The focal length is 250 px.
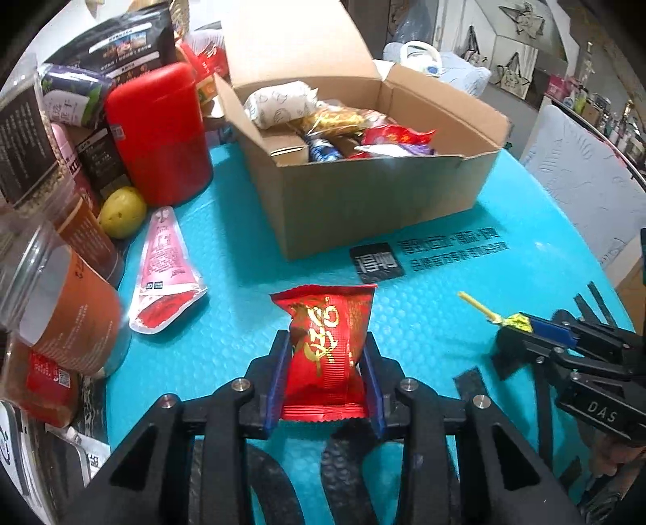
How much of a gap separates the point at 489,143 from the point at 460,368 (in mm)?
231

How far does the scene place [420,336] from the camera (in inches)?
6.40

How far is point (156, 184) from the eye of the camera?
0.21 meters

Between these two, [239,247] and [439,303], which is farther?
[239,247]

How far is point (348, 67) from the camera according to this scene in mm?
278

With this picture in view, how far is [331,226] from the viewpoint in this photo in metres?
0.18

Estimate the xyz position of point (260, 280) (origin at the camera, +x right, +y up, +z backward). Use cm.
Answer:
(-4.7, -0.5, -18.7)

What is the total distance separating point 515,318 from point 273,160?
18.7cm

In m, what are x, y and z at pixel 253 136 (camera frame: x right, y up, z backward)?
(-0.036, 0.072, -0.113)

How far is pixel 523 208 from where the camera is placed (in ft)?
0.88

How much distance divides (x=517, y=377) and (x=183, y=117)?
374mm

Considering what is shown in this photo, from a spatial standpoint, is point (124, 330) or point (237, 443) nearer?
point (237, 443)

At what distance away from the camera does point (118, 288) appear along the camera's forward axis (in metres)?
0.18

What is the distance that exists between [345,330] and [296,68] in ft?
1.15

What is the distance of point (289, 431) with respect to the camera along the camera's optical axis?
4.89 inches

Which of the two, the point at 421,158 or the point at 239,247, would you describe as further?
the point at 239,247

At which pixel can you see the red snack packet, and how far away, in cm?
(329, 351), 9.4 cm

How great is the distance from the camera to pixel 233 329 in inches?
6.37
